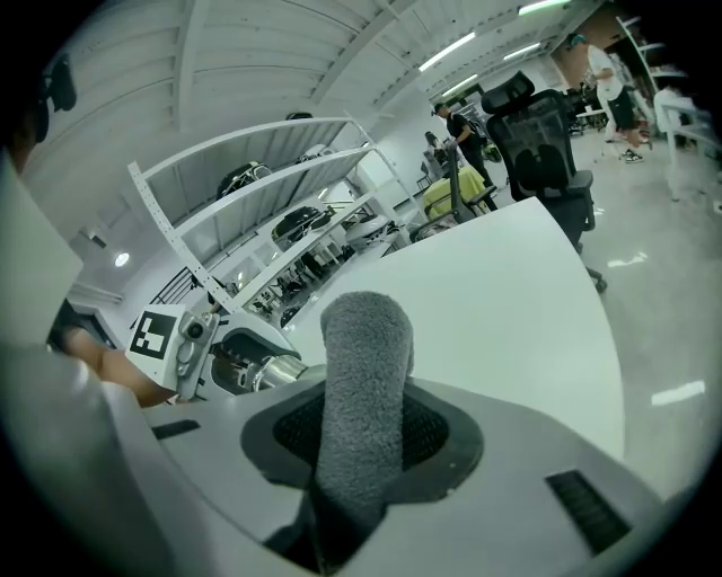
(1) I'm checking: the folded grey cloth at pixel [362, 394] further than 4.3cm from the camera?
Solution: yes
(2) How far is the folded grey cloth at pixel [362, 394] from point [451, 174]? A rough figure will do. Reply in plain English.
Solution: About 117cm apart.
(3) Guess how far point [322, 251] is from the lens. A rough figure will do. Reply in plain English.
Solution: Point [322, 251] sits about 467cm away.
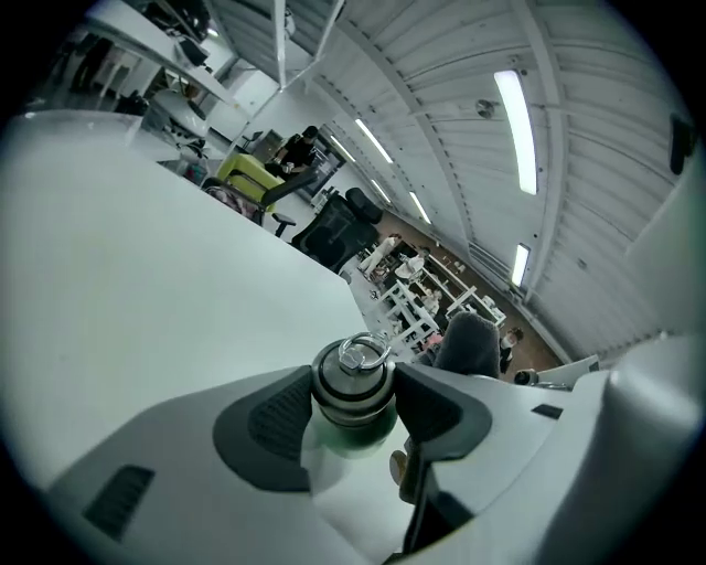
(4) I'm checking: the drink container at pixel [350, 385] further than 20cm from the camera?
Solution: no
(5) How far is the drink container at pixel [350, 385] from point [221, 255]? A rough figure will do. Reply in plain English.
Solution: About 28cm apart.
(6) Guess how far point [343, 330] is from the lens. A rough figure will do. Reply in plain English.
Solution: Point [343, 330] sits about 36cm away.
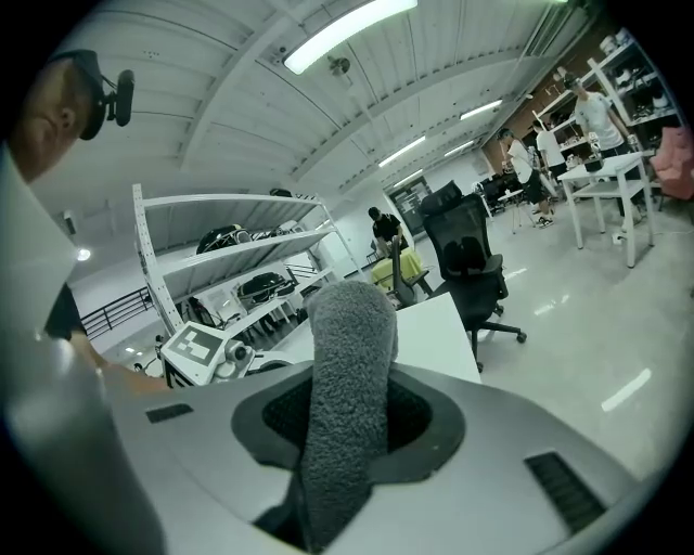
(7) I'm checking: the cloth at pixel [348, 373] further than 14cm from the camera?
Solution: no
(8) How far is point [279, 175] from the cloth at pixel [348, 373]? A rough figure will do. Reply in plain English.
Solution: About 329cm apart.
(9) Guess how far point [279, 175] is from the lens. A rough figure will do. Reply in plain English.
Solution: Point [279, 175] sits about 246cm away.
